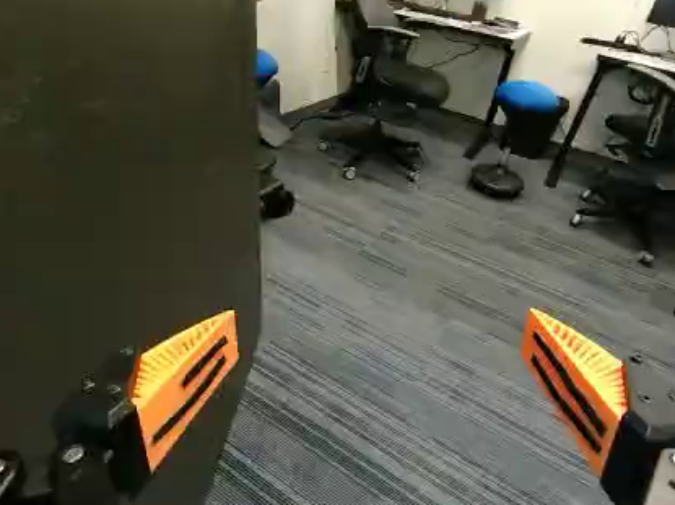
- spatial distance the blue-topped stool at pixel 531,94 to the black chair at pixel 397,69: 2 ft
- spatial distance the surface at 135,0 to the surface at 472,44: 9 ft
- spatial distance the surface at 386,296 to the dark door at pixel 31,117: 4 ft
